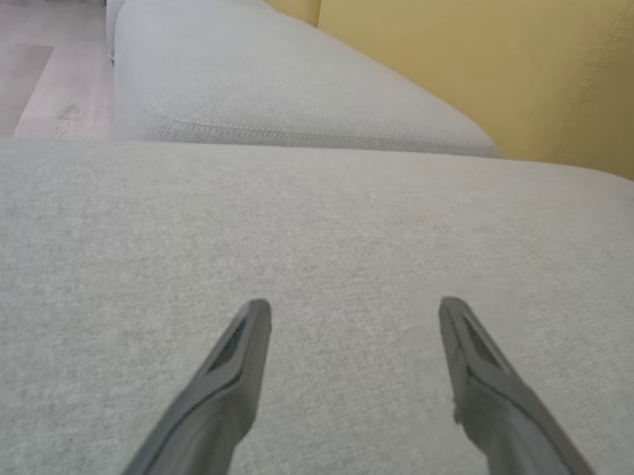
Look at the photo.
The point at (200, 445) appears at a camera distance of 6.6 centimetres.
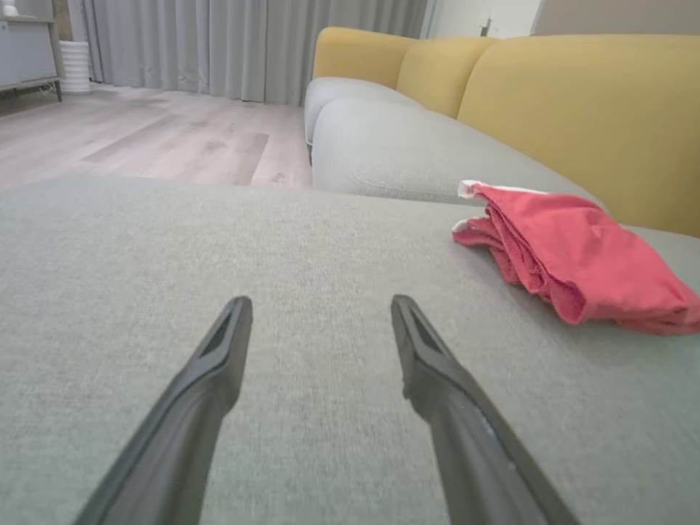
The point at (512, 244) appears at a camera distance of 29.0 centimetres.
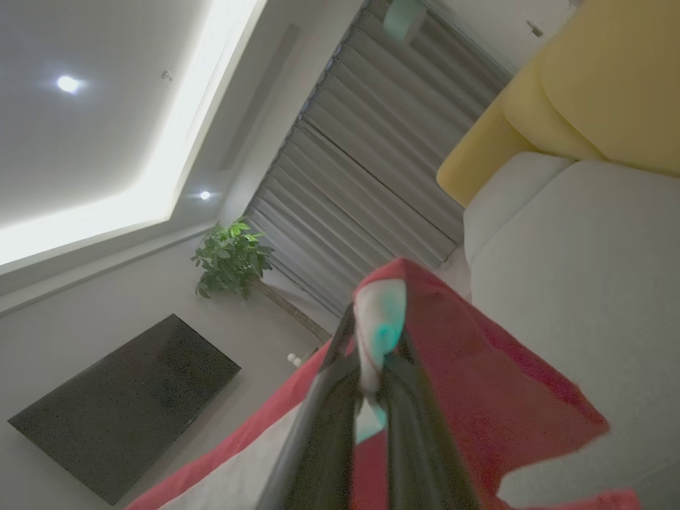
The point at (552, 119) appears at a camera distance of 135.1 centimetres.
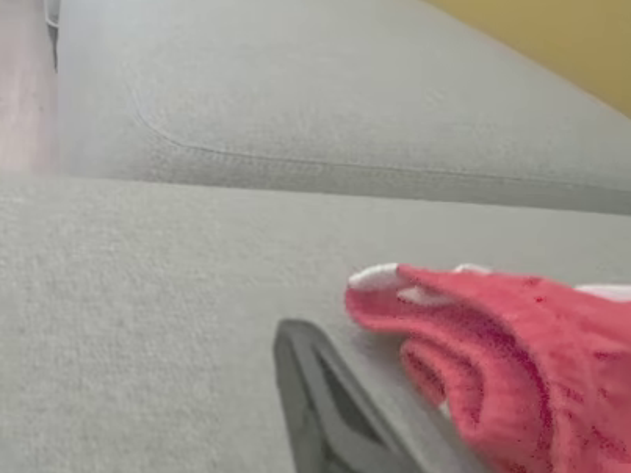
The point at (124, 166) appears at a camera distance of 61.8 centimetres.
